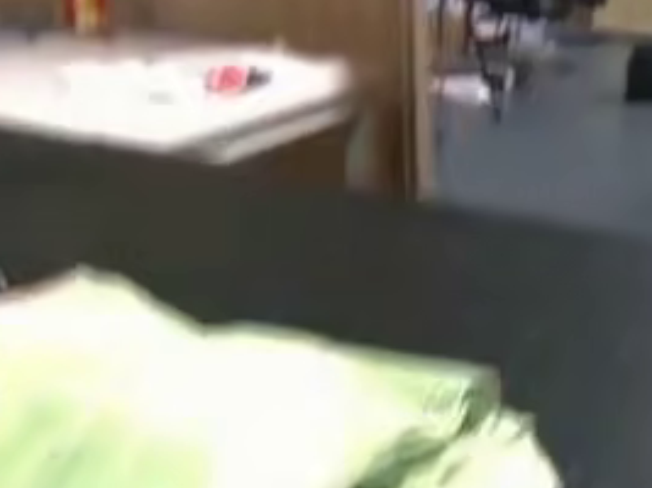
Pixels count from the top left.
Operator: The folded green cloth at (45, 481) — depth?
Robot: Along the camera's viewing axis, the folded green cloth at (45, 481) is 0.294 m out.
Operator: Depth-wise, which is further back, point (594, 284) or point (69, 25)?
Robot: Depth comparison of point (594, 284) and point (69, 25): the farther is point (69, 25).
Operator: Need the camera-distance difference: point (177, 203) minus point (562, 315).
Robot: Point (177, 203) is more remote from the camera than point (562, 315) by 0.202 m.
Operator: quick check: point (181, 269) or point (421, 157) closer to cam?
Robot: Checking point (181, 269) against point (421, 157), the one with less depth is point (181, 269).
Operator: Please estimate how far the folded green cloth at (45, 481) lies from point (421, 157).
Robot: The real-world distance between the folded green cloth at (45, 481) and point (421, 157) is approximately 0.909 m.
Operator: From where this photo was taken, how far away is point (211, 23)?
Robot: The range from the camera to point (211, 23) is 1.631 m.
